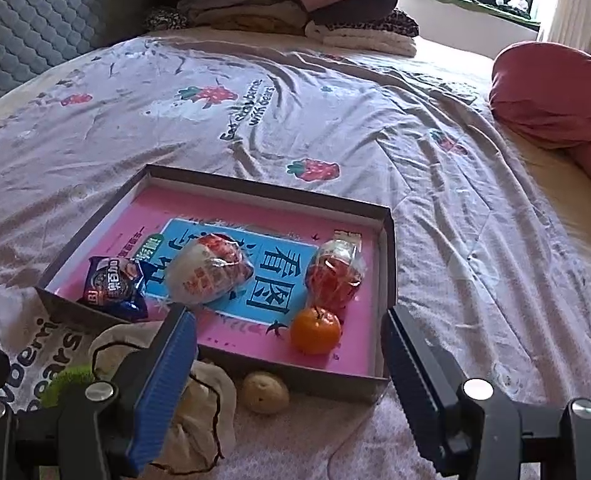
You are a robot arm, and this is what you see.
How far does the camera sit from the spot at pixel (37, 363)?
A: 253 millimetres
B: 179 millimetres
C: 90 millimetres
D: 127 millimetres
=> A
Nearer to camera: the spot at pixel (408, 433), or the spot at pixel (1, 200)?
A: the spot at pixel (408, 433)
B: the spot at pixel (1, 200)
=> A
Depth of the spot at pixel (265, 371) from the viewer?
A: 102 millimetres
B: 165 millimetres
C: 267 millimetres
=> C
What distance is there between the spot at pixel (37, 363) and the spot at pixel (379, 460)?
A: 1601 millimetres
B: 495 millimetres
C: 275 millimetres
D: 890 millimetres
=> C
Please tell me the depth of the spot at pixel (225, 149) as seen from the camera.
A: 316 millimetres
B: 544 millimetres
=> B
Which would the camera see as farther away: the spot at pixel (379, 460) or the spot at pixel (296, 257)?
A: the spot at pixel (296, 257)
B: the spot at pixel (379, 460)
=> A
